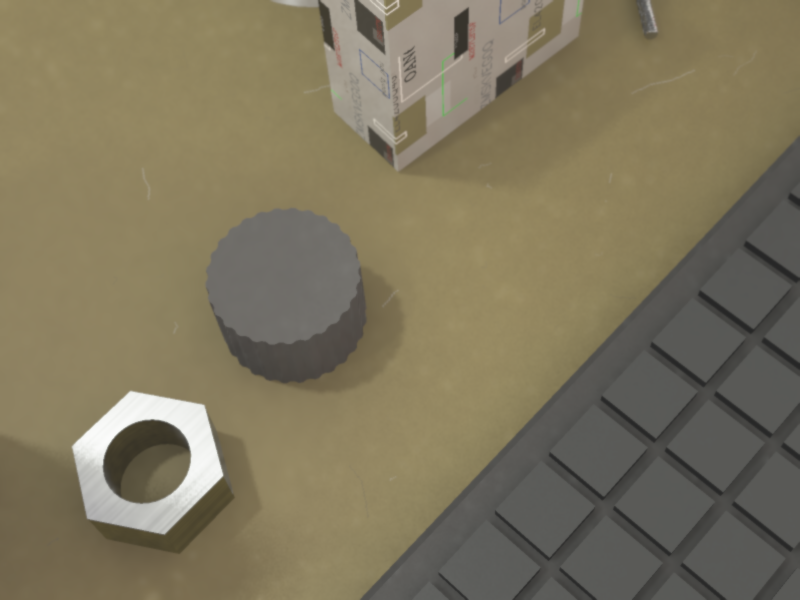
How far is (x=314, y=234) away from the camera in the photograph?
0.969 feet

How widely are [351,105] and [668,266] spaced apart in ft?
0.316

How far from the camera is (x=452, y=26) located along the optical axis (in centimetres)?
29.6

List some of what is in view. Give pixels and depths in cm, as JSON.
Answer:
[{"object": "nut", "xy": [138, 435], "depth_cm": 28.8}]

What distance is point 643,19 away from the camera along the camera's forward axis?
0.347 meters

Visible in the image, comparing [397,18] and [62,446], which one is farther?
[62,446]

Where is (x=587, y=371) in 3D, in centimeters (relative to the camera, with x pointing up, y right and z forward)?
(-1.7, 4.5, 28.6)

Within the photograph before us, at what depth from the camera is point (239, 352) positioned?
0.975 feet

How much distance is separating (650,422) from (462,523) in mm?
50

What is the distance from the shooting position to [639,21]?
0.352 metres

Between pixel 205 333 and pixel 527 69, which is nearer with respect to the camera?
pixel 205 333

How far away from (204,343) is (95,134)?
76mm

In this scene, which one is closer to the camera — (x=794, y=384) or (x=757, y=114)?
(x=794, y=384)

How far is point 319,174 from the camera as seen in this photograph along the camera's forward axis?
33.1cm

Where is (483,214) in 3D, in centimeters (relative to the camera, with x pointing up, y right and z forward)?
(2.3, 2.3, 32.3)

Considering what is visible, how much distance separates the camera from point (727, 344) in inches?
11.19

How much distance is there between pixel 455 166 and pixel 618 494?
0.351ft

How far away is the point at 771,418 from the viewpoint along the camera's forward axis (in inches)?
10.84
